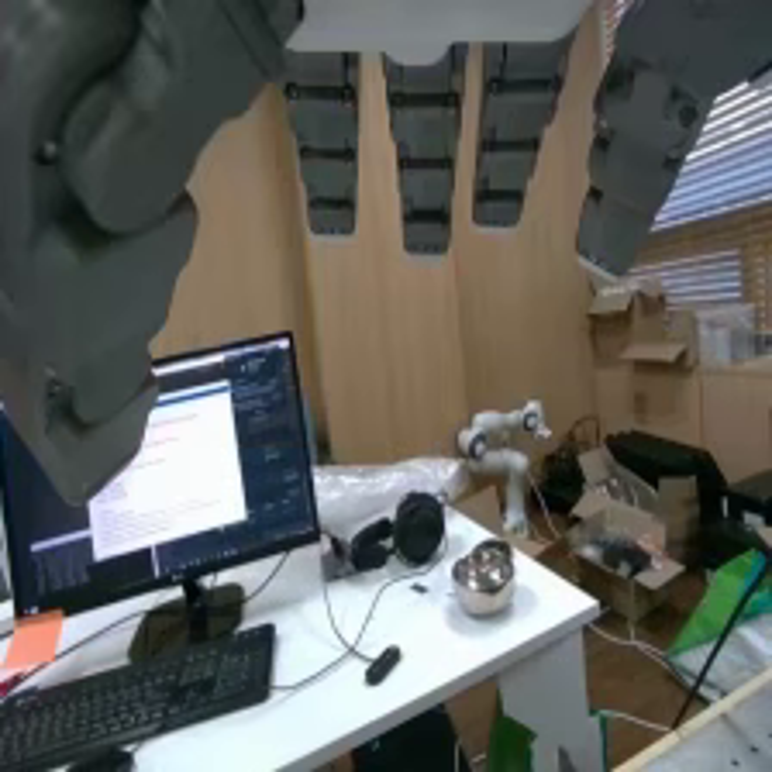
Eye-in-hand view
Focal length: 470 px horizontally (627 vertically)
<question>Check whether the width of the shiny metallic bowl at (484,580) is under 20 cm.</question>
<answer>yes</answer>
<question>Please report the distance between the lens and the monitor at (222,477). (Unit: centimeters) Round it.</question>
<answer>~92 cm</answer>
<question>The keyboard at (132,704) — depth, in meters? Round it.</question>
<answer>~0.72 m</answer>
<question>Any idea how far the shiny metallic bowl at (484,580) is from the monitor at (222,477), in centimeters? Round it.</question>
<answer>~51 cm</answer>
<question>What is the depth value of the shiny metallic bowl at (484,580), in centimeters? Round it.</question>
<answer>~80 cm</answer>
